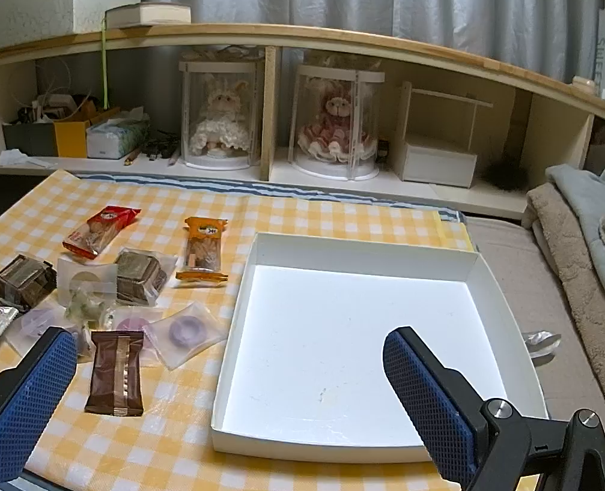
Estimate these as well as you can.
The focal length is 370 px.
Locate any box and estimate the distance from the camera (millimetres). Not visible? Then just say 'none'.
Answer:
(362, 345), 394 millimetres
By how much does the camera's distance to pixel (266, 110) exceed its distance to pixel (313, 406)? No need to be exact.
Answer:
273 millimetres
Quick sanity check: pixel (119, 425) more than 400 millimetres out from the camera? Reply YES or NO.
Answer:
NO
